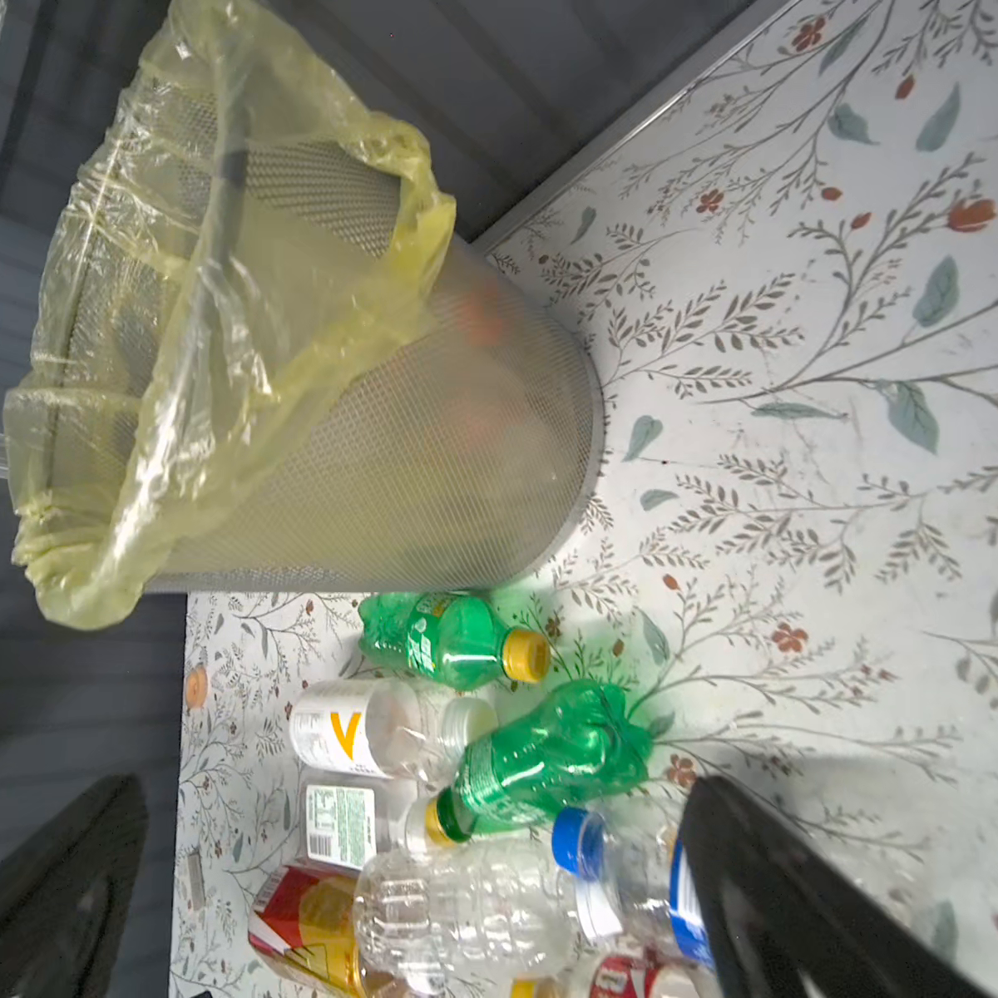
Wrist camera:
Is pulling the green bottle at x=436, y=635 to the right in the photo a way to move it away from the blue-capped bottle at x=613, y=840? no
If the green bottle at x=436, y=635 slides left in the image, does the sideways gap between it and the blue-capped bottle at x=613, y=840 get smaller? no
